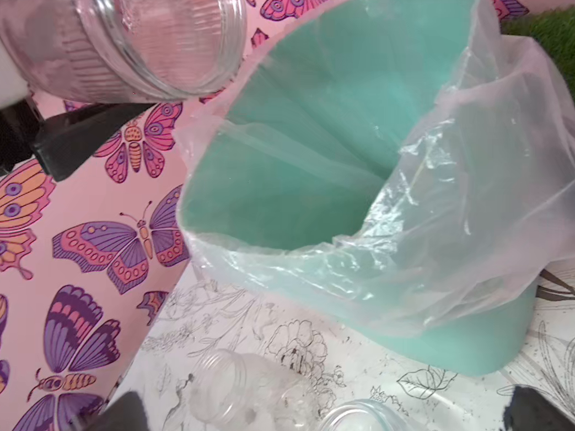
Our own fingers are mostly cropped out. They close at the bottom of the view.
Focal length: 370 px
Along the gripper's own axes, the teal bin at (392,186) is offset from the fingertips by 2.6cm to the right, 2.4cm up and 7.9cm forward.
